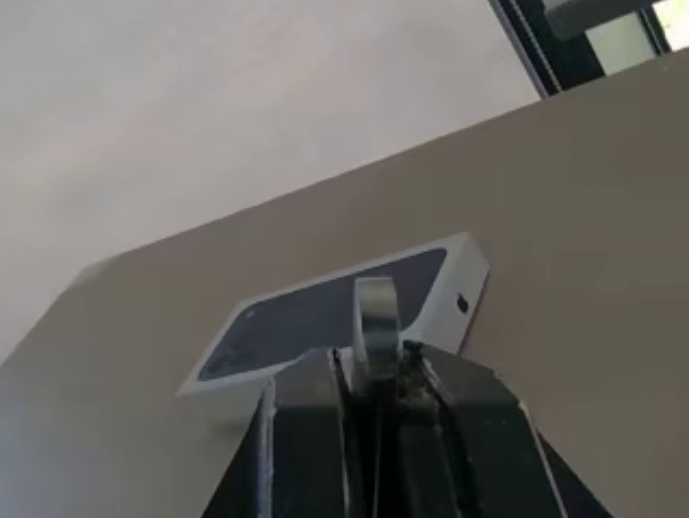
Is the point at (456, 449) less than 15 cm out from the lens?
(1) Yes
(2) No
1
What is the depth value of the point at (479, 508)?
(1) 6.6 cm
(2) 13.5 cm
1
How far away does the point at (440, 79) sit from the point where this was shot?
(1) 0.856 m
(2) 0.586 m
1
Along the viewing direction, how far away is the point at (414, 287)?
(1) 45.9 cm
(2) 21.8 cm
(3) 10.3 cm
1
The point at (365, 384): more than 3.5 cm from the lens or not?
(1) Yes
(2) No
1
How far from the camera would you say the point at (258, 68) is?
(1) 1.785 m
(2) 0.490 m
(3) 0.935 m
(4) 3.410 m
3
